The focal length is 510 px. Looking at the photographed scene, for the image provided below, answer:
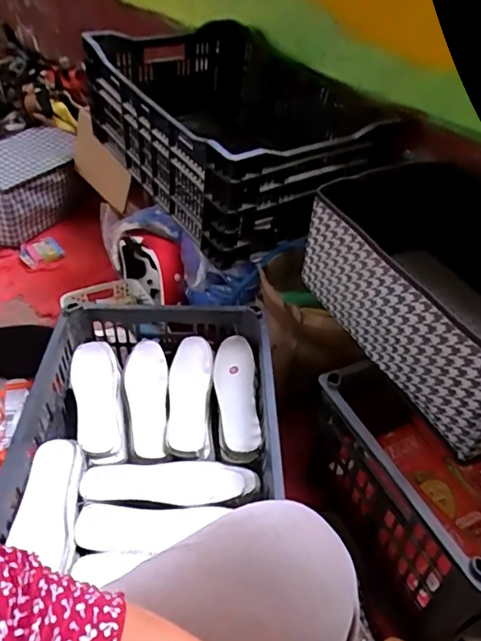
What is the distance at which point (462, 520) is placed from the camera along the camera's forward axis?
807mm

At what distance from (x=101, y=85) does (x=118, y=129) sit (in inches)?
5.69

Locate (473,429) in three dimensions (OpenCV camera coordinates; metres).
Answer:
(0.287, 0.134, 0.628)

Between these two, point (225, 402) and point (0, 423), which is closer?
point (225, 402)

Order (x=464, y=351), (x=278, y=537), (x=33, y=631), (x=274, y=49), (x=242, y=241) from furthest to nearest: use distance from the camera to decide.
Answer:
1. (x=274, y=49)
2. (x=242, y=241)
3. (x=464, y=351)
4. (x=278, y=537)
5. (x=33, y=631)

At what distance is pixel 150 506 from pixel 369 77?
93.0 cm

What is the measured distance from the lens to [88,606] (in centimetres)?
29.9

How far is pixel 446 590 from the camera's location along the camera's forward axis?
68.3 cm

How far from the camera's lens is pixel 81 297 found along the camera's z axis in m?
1.211

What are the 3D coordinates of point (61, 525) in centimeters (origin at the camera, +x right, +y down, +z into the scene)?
(-22.1, 25.3, 63.0)

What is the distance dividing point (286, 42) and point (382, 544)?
1091 millimetres

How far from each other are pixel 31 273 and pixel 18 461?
88.9 cm

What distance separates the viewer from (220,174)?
81.1 cm

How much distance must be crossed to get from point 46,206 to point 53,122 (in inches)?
13.86

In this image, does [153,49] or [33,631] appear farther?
[153,49]

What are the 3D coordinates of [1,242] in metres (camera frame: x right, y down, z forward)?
(-0.707, -0.230, 1.508)

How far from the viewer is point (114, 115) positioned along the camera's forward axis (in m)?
1.166

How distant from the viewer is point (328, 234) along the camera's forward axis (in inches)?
30.74

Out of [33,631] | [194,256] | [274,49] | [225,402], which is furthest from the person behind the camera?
[274,49]

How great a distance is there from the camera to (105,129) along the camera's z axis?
1172 millimetres

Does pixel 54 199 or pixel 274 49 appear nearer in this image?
pixel 274 49

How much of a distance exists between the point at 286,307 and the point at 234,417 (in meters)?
0.236

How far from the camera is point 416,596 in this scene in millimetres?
702
